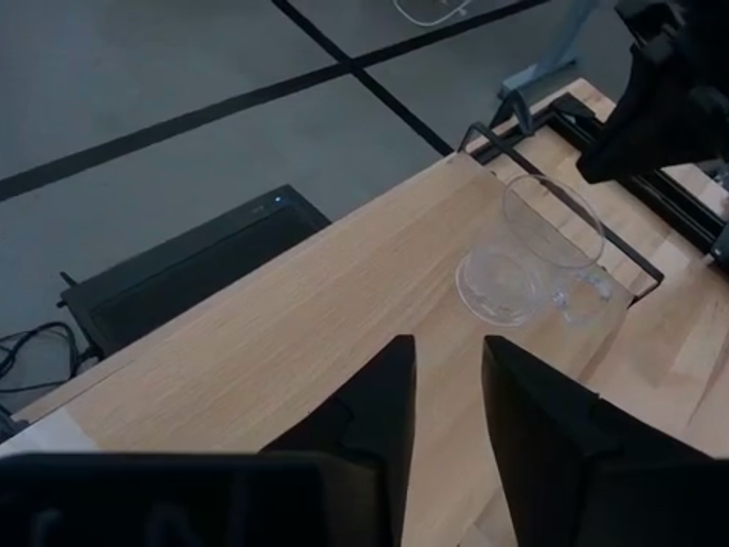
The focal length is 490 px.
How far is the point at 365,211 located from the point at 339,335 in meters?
0.11

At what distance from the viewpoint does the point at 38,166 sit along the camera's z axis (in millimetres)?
1594

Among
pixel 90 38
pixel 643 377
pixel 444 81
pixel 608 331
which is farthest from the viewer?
pixel 444 81

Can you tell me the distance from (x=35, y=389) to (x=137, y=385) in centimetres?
117.9

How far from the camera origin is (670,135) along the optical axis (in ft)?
0.88

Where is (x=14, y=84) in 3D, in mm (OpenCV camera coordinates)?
(-1166, -633, 1753)

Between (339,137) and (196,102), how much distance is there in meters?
0.54

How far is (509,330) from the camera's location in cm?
34.9

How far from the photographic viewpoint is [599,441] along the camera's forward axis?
0.06 meters

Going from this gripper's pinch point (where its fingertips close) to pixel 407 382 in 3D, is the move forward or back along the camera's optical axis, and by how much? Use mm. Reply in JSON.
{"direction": "back", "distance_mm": 25}

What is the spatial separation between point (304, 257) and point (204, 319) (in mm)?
78

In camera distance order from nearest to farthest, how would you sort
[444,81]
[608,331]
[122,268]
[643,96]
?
[643,96] → [608,331] → [122,268] → [444,81]

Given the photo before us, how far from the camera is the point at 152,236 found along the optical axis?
1536mm

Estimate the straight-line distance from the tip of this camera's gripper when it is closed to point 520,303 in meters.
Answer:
0.28

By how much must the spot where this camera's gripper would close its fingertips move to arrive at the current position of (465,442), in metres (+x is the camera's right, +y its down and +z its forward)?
(0.042, 0.084, 0.188)

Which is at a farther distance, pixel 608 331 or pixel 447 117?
pixel 447 117

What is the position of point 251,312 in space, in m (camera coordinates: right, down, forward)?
(-0.070, 0.024, 0.315)

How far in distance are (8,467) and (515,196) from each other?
0.43 metres

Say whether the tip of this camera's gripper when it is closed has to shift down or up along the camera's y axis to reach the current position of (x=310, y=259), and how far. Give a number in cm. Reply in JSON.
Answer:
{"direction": "up", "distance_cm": 3.0}

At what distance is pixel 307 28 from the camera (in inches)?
91.19

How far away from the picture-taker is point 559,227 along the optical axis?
0.42 meters

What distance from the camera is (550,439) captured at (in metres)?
0.07

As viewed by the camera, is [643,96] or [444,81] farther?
[444,81]

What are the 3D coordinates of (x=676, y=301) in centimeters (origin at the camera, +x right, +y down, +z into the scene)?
(40.8, 3.7, 60.5)

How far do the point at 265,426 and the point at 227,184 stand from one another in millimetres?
1529

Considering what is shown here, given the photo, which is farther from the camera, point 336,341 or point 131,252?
point 131,252

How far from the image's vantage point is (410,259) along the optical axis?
1.196 ft
